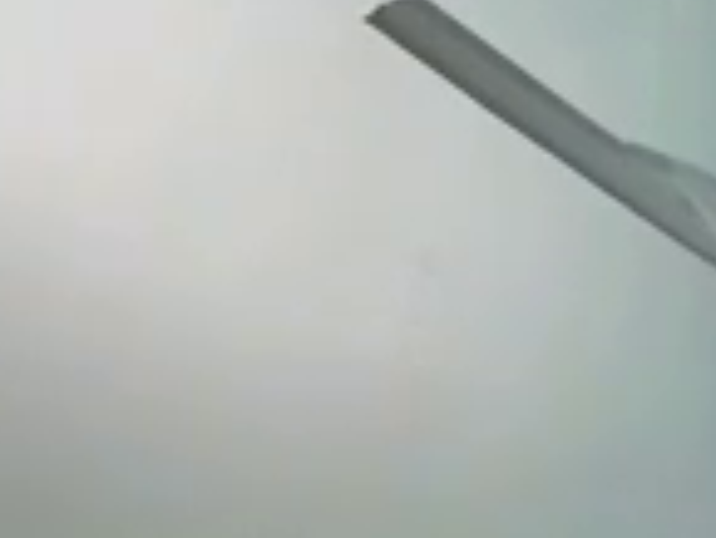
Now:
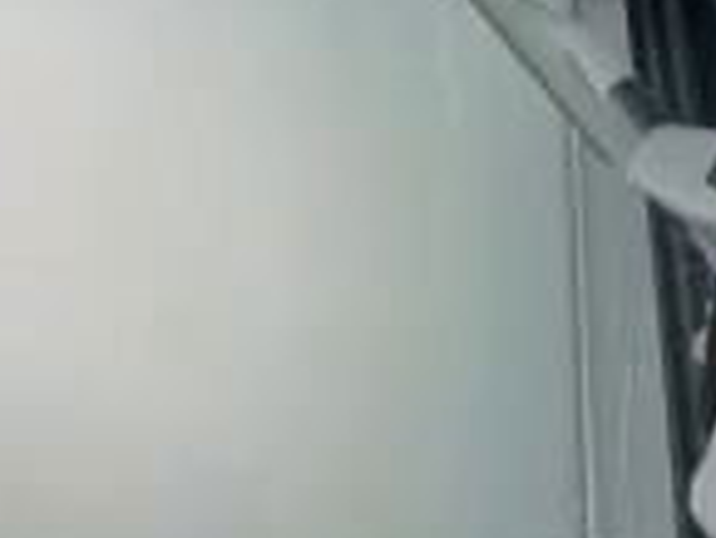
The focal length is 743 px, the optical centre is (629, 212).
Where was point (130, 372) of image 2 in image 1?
[476, 192]
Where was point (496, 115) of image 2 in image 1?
[709, 15]
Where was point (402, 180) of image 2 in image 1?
[642, 66]
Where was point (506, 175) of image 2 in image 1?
out of view
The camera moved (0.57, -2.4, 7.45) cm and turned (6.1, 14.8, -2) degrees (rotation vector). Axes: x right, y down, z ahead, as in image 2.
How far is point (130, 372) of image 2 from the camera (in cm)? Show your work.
Match in image 1: (476, 192)
Lens distortion: too large to triangulate
Depth by eye ≈ 16.6 cm
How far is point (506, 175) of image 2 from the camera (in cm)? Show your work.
Match in image 1: out of view, so can't triangulate
Depth by eye ≈ 40.4 cm
